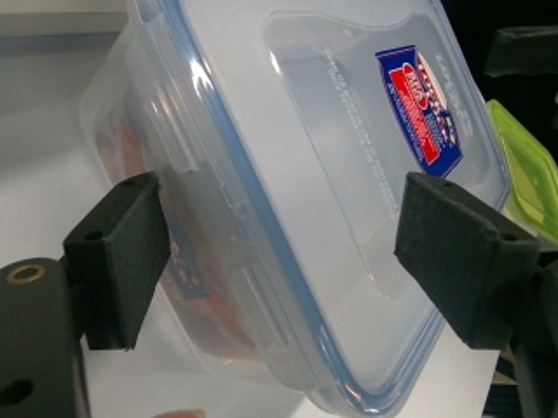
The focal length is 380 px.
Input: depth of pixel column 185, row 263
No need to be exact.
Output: 96 mm
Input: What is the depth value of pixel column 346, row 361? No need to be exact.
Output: 77 mm
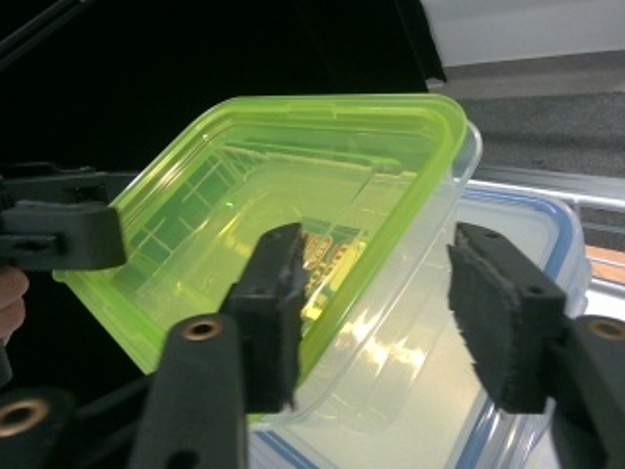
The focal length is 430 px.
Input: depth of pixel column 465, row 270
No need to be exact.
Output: 96 mm
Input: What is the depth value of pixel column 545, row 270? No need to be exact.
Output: 133 mm
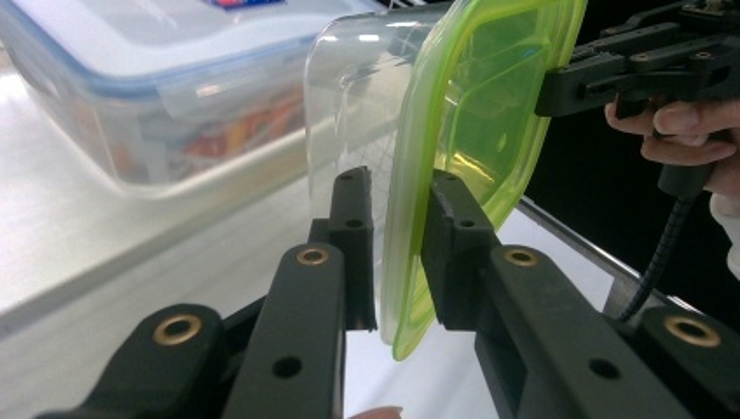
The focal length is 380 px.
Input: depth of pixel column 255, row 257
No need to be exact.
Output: 395 mm
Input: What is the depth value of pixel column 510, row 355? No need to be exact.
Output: 70 mm
